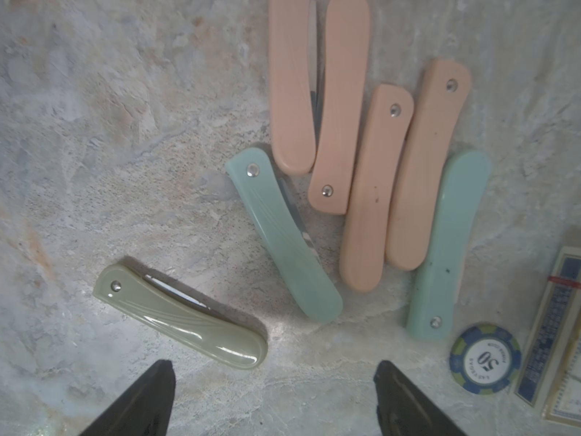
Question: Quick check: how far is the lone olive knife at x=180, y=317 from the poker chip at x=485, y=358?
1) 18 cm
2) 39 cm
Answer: 1)

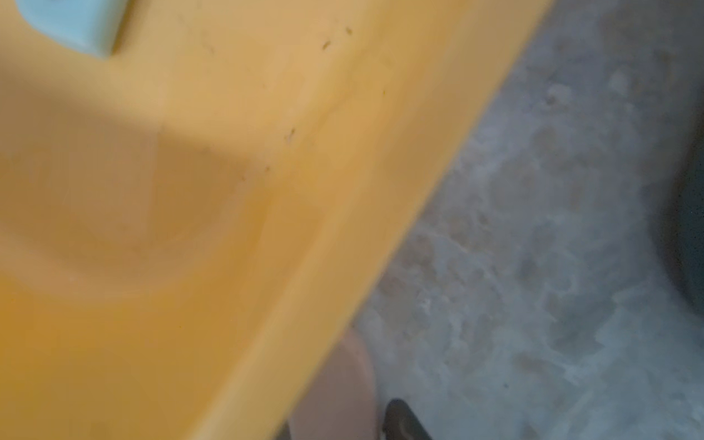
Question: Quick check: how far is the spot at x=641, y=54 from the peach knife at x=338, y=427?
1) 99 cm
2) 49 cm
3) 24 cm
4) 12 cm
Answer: 4)

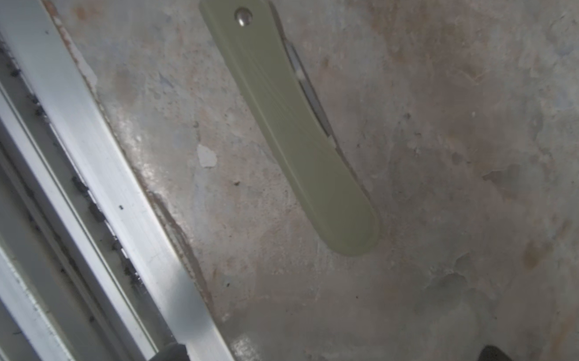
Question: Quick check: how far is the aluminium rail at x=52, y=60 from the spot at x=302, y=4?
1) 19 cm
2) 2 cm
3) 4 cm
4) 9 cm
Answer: 4)

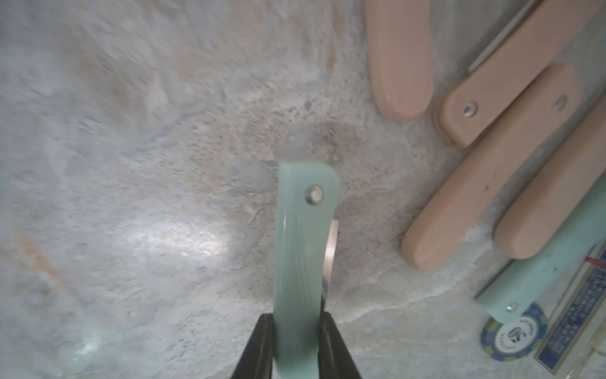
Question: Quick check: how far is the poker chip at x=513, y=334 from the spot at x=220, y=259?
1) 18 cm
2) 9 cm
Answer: 1)

